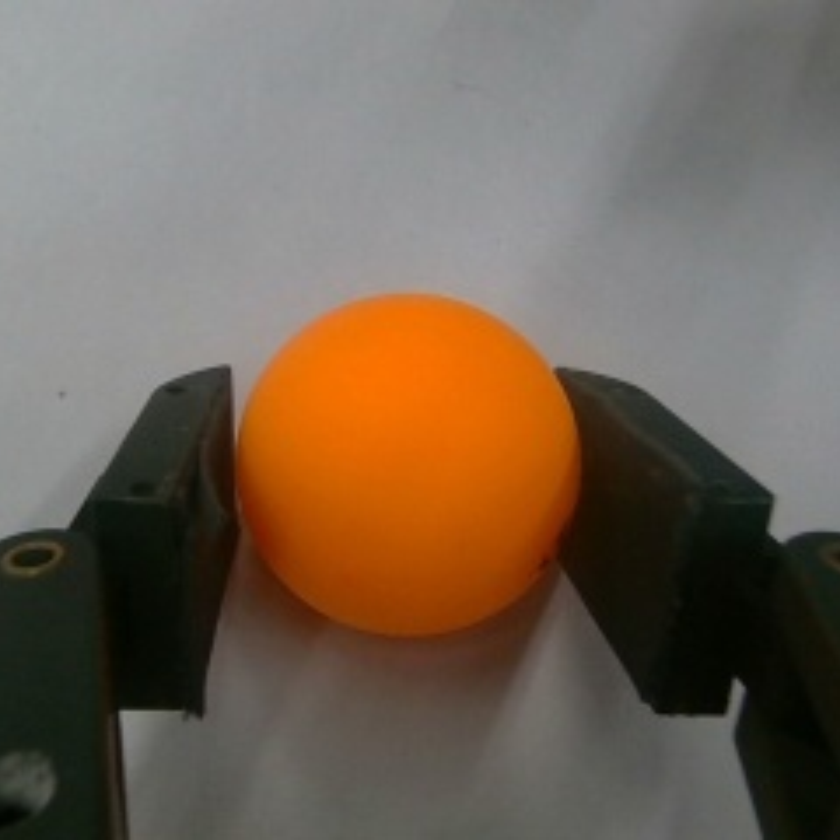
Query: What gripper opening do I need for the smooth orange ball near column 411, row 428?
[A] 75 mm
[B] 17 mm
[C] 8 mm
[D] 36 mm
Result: [D] 36 mm
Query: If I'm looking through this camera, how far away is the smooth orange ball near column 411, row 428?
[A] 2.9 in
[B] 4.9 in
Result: [A] 2.9 in
